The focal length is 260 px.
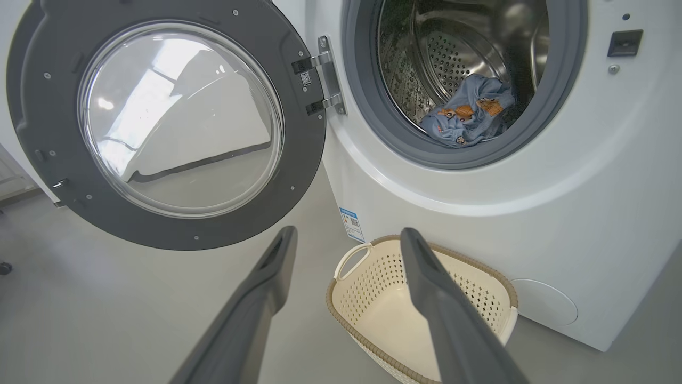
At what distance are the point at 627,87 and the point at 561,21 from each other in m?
0.09

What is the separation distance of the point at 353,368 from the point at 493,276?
0.29 meters

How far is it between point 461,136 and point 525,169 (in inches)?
4.20

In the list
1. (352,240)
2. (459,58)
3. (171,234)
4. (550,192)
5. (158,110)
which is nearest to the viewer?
(550,192)

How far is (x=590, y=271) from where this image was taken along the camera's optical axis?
12.25 inches

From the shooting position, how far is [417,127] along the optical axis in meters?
0.48

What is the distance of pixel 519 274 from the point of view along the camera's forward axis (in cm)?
38.9

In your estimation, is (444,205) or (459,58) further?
(459,58)

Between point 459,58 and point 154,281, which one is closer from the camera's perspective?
point 459,58

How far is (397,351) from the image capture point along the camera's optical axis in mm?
474

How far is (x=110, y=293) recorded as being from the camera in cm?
83.1

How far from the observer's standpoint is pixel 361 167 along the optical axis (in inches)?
20.94

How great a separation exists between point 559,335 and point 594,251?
19.7cm

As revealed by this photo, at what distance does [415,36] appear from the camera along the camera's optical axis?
1.829 feet

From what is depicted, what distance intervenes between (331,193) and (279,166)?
526mm

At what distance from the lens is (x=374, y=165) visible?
52.1 centimetres

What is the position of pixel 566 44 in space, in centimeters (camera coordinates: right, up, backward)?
(21.6, 13.9, -24.0)

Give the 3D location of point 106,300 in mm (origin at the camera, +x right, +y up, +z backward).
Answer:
(-761, -359, -806)

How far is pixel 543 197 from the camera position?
317mm

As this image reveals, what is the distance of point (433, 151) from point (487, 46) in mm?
287

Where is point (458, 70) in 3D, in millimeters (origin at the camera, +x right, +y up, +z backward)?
(248, 253, -547)

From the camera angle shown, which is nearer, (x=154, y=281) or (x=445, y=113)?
(x=445, y=113)

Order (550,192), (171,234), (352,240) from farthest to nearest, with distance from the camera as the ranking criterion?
(352,240), (171,234), (550,192)
